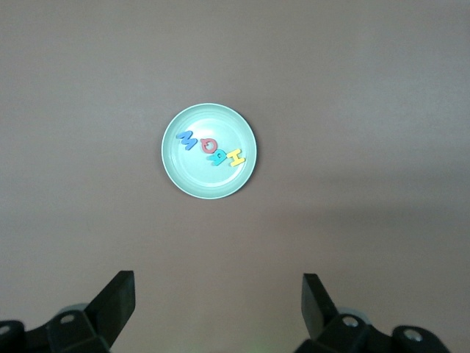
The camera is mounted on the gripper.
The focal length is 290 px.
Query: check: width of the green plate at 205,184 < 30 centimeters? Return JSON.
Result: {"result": true}
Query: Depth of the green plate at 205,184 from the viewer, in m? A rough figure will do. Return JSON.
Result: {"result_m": 0.62}
